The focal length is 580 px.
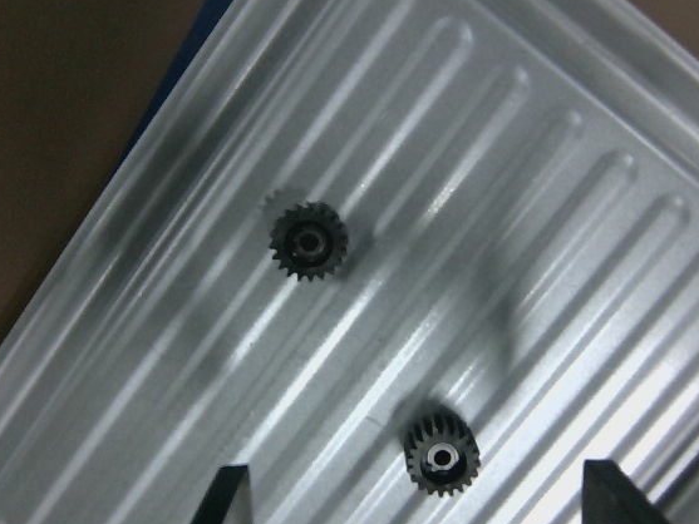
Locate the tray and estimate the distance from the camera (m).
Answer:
[569, 220], 0.165 m

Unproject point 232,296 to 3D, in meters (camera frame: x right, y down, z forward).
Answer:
(-0.034, 0.010, 0.171)

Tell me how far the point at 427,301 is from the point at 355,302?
2.1 centimetres

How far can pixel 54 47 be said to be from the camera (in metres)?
0.165

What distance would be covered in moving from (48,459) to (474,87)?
169 millimetres

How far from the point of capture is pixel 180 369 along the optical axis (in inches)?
6.89

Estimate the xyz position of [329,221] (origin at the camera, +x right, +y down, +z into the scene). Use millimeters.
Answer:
(-5, -11, 158)

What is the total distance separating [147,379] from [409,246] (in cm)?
8.8

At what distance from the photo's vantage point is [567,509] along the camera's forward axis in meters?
0.178

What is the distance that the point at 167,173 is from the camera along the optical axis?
166 millimetres

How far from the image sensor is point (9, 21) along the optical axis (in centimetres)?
16.5

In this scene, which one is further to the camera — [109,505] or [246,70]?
[109,505]

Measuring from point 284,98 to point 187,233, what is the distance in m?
0.047

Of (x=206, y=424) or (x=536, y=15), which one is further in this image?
(x=206, y=424)

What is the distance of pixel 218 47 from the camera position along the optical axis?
0.160m

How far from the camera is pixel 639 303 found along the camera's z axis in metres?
0.168

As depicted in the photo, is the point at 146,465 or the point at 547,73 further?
the point at 146,465

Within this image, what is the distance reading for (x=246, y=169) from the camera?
16.6cm
